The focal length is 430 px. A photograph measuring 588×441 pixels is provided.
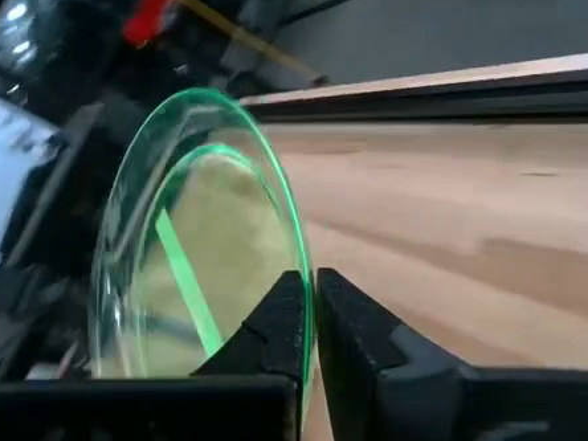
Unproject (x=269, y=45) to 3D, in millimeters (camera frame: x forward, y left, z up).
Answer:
(3211, 186, 1314)

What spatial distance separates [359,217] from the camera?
0.33 m

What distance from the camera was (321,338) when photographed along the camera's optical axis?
0.299ft

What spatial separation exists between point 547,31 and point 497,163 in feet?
4.58

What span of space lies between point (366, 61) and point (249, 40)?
141.0 cm

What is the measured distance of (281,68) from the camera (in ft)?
9.49

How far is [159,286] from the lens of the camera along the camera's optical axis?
0.598 ft

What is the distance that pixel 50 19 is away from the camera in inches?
103.92

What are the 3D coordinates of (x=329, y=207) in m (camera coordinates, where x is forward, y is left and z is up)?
(0.367, -0.029, 0.011)

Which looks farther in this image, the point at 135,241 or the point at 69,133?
the point at 69,133

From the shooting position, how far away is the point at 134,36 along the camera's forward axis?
2415 millimetres

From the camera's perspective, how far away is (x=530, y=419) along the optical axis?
37 millimetres

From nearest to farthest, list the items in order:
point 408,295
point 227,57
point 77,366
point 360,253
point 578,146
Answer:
point 578,146 → point 408,295 → point 360,253 → point 77,366 → point 227,57

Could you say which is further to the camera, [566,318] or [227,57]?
[227,57]

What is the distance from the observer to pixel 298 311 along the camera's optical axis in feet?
0.26

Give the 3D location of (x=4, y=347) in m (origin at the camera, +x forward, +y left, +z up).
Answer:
(0.960, 0.674, -0.297)

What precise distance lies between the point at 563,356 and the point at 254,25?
11.602ft

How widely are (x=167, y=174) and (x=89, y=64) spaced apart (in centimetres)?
314.5

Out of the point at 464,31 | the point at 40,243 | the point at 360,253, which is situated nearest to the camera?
the point at 360,253

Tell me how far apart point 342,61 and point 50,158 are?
1.67 m

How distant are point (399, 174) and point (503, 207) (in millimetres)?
88

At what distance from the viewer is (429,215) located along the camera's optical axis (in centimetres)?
28.2

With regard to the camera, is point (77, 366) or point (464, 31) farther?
point (464, 31)
